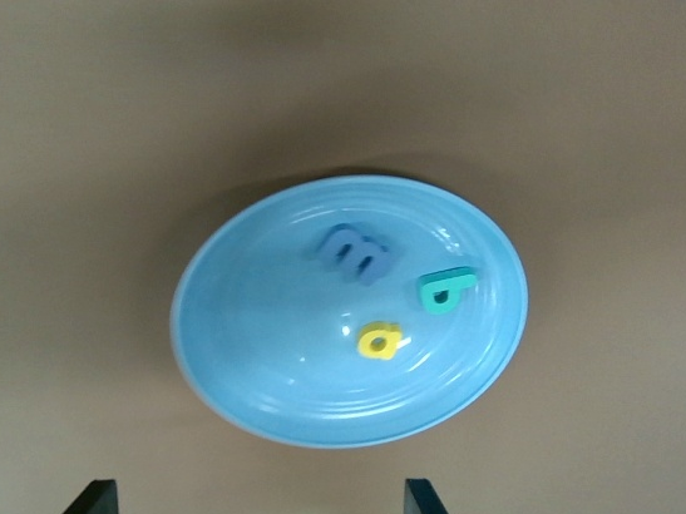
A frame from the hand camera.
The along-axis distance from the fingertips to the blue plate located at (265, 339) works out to 14.0 centimetres.
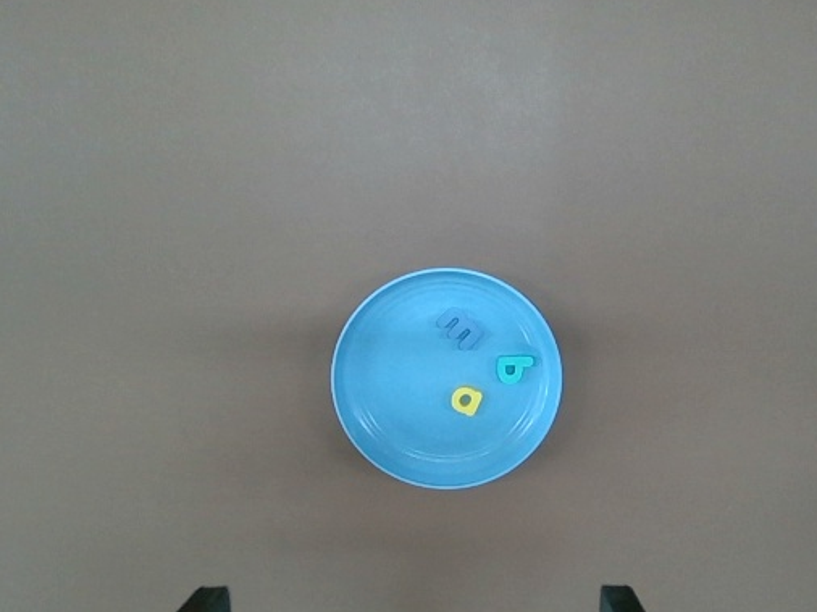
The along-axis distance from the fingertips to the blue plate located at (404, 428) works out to 39.7 centimetres.
